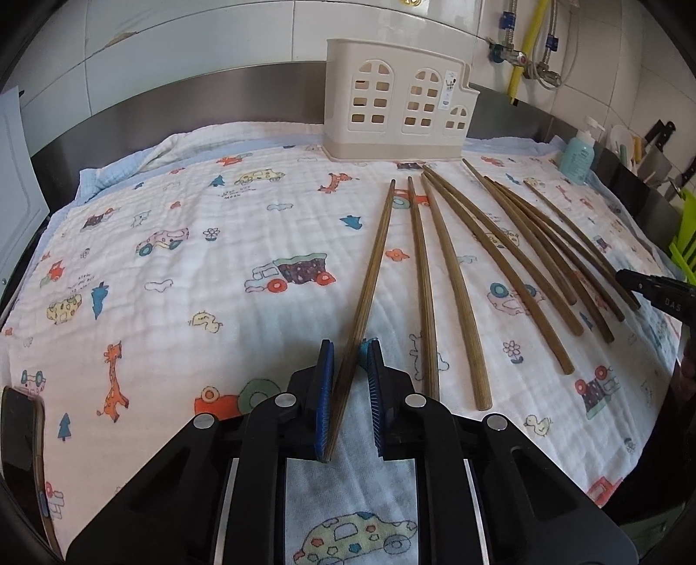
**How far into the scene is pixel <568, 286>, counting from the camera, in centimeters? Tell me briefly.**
In camera coordinates, pixel <568, 286> has a depth of 16.2 centimetres.

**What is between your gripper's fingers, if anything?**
A wooden chopstick

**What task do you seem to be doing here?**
You seem to be picking up chopsticks from the cloth, perhaps to put them in the basket.

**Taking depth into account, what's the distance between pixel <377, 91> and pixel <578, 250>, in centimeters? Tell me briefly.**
The distance separating pixel <377, 91> and pixel <578, 250> is roughly 27.8 centimetres.

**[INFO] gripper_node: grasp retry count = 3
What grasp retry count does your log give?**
3 retries

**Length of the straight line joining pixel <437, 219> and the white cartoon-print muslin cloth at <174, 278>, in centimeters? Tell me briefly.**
As the crow flies, pixel <437, 219> to the white cartoon-print muslin cloth at <174, 278> is 20.4 centimetres.

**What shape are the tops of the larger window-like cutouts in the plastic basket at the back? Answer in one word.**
Arched

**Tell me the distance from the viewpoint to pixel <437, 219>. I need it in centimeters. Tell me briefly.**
Pixel <437, 219> has a depth from the camera of 21.0 centimetres.

